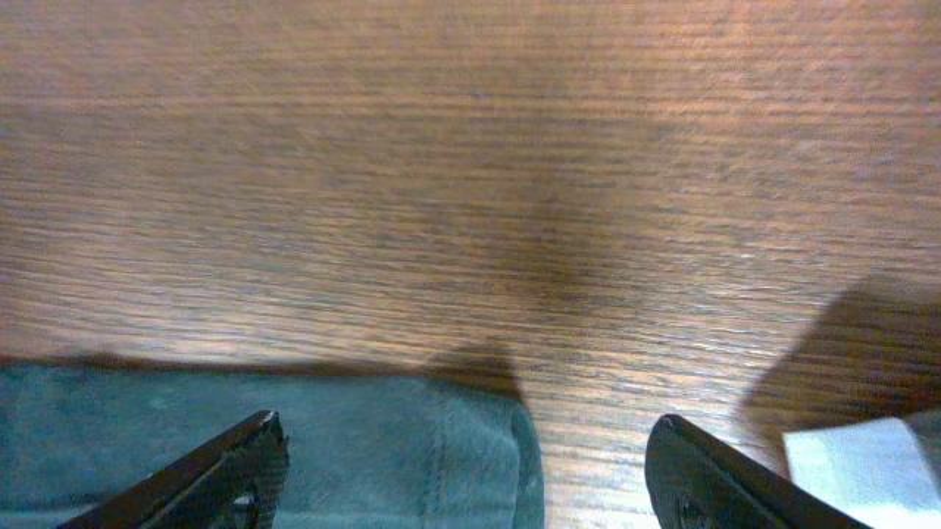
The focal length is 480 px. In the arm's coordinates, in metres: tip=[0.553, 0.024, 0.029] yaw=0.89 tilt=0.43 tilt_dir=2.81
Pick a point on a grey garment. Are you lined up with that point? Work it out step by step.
Grey garment: pixel (413, 448)
Where the gripper would land: (485, 390)
Offset right in the image: about -0.020 m
Offset up in the image: about -0.017 m
Image right, in the arm's axes = (cos(yaw), sin(yaw)) = (cos(0.89), sin(0.89)) = (0.629, 0.777)
Image up, in the arm's axes = (-sin(yaw), cos(yaw)) = (-0.777, 0.629)
Move = offset right * image right + offset up * image up = -0.020 * (0.629, 0.777) + (-0.017) * (-0.777, 0.629) = (0.001, -0.026) m
Goal = tip + move = (0.553, 0.024) + (0.001, -0.026) = (0.554, -0.002) m
Distance to move = sqrt(0.001^2 + (-0.026)^2) = 0.026 m
Lined up (within 0.02 m)? 0.026 >= 0.02, so no
